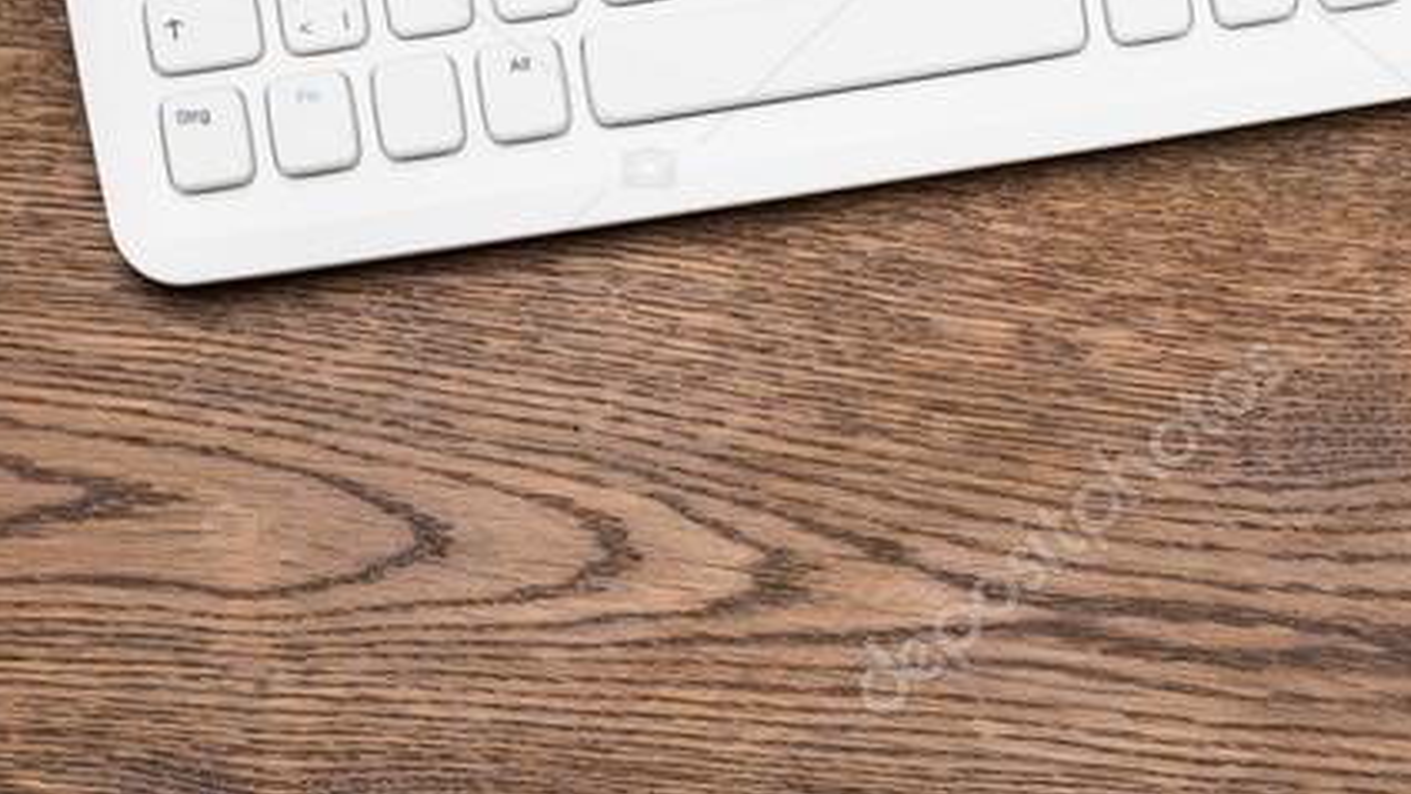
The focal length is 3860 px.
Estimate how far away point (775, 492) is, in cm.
70.3
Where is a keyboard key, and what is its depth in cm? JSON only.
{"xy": [835, 38], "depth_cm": 69.0}
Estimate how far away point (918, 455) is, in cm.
70.4
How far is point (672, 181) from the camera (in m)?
0.69
